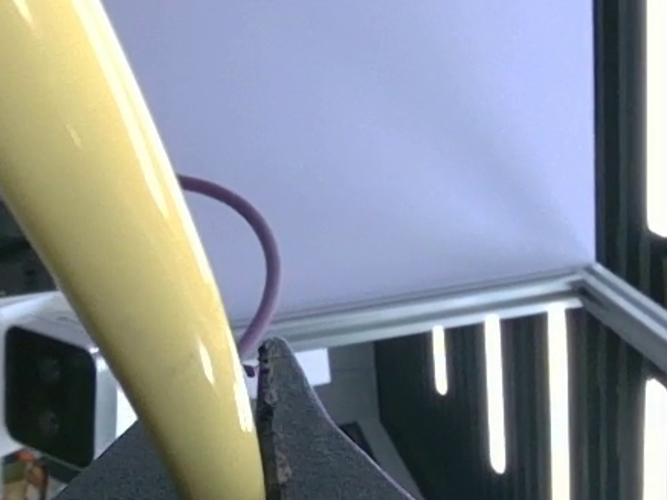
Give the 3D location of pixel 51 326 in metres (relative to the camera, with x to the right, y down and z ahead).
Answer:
(-0.098, 0.027, 0.336)

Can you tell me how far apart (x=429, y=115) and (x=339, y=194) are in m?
0.108

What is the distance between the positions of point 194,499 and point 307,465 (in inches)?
0.61

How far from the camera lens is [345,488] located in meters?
0.090

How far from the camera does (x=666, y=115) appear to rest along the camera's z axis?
116.07 inches

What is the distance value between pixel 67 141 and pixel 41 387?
0.915 ft

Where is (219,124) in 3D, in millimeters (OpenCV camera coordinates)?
(-103, -111, 867)

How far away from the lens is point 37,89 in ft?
0.175

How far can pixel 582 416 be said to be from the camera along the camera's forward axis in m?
4.025

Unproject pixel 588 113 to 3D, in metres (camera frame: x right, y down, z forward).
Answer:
(0.233, -0.128, 0.943)

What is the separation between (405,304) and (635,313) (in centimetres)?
20.6

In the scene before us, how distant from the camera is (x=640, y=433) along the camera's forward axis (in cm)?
361.4

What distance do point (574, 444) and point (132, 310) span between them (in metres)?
4.190

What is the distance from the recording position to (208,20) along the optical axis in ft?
2.742

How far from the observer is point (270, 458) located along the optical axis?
9.6cm

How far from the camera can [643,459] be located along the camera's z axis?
3478mm

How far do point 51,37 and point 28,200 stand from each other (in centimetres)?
1.1

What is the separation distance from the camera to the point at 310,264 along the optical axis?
92.6 cm
